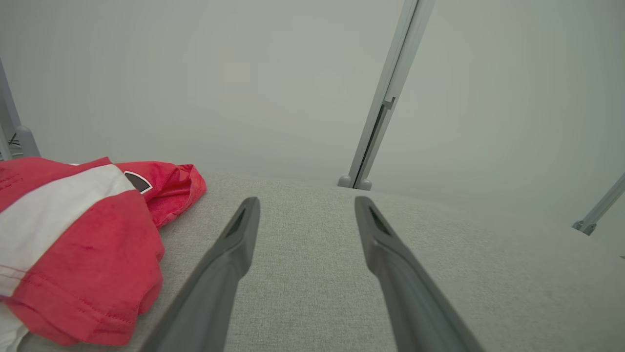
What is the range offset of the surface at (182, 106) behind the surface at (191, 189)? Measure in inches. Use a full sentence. Along the optical axis, the surface at (182, 106) is offset behind the surface at (191, 189) by 13.7 inches.
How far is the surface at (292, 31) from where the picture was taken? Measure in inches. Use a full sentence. The surface at (292, 31) has a depth from the camera of 22.6 inches.
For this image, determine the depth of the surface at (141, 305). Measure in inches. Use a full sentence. Looking through the camera, the surface at (141, 305) is about 6.4 inches away.
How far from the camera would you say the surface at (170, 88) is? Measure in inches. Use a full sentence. The surface at (170, 88) lies at roughly 24.4 inches from the camera.
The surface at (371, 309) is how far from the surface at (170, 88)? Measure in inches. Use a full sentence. Measured in 3D, the distance from the surface at (170, 88) to the surface at (371, 309) is 27.4 inches.
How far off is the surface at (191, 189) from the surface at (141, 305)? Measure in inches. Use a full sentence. Taking depth into account, the surface at (141, 305) and the surface at (191, 189) are 6.3 inches apart.
